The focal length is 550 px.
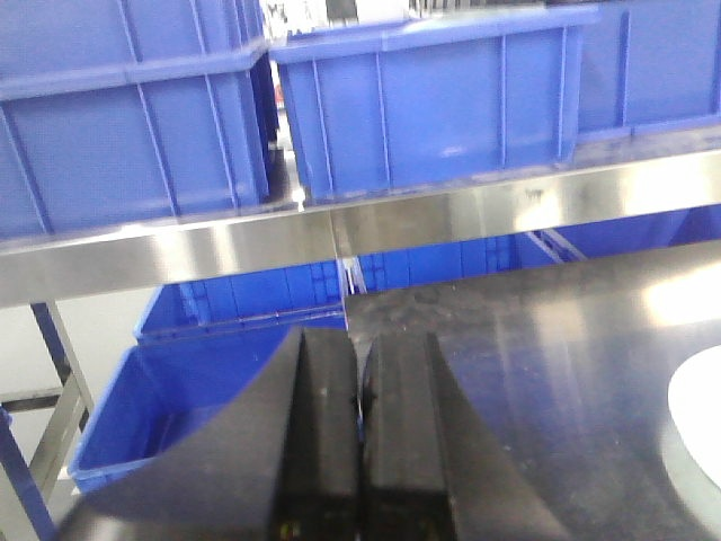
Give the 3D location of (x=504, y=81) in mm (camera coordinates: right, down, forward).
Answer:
(171, -177, 602)

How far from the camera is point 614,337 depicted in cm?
48.8

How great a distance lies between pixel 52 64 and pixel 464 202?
17.46 inches

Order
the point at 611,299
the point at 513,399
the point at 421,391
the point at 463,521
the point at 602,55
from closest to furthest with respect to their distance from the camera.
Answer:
the point at 463,521 < the point at 421,391 < the point at 513,399 < the point at 611,299 < the point at 602,55

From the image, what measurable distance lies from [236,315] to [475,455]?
1.55 metres

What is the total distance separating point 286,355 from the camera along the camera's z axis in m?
0.10

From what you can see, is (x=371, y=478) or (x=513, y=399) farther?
(x=513, y=399)

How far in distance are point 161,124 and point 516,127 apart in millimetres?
386

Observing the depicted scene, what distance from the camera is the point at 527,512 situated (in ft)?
0.21

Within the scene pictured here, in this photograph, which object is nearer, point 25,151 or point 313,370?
point 313,370

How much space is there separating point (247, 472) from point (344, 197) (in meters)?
0.56

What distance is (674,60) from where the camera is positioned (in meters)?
0.71

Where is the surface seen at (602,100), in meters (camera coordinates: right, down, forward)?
(0.329, -0.186, 0.718)

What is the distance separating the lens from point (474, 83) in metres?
0.60

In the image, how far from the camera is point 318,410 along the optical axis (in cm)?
9.1

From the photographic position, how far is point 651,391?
41.9 cm

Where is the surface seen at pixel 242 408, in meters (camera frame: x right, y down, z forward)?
(-0.015, 0.024, 0.083)

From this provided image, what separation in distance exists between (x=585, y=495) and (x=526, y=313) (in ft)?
0.71

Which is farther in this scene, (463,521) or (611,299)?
(611,299)

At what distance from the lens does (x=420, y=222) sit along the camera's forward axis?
59.9 centimetres

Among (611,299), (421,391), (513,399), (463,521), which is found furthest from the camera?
(611,299)

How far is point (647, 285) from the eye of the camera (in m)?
0.56

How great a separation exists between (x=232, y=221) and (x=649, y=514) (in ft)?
1.43
